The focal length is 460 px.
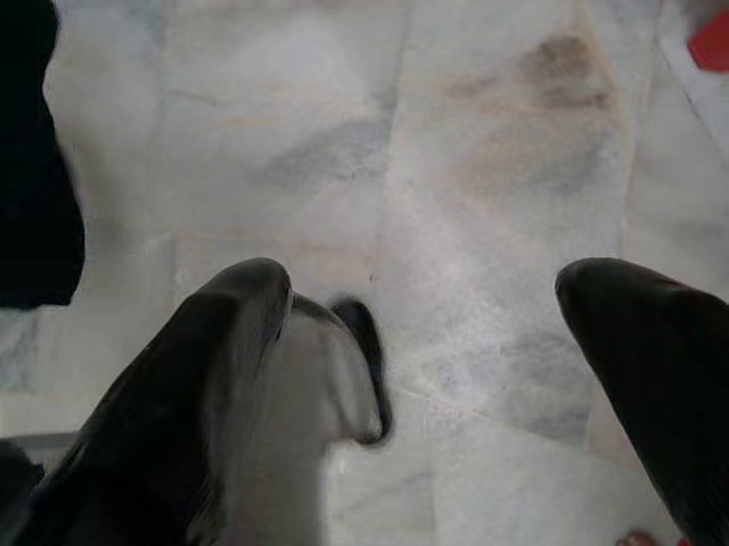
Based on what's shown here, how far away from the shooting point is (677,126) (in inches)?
23.28

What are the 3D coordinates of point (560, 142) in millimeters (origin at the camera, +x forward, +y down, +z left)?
(594, -165, -256)

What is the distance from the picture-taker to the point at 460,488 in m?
0.607

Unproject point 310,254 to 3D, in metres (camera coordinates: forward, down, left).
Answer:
(0.612, -0.020, 0.073)

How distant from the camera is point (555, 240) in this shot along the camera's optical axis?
59.5cm

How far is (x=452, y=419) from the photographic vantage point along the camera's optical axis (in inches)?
23.79

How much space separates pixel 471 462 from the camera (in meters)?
0.606

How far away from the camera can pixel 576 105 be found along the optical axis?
59.2cm

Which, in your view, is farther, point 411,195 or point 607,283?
point 411,195

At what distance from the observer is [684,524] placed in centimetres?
6.7

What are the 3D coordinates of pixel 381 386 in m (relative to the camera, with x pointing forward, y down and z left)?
(0.606, 0.156, -0.021)

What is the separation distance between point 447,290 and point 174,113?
0.425 meters

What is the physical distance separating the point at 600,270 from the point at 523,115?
562mm

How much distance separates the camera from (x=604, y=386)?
0.279 feet

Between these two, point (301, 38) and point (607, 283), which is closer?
point (607, 283)

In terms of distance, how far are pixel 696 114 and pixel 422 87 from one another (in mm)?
357

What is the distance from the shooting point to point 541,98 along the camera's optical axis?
590 mm

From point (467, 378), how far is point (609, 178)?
0.322m

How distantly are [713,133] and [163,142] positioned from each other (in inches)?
28.11

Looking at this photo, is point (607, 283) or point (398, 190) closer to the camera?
point (607, 283)

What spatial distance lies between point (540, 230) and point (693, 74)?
0.898ft
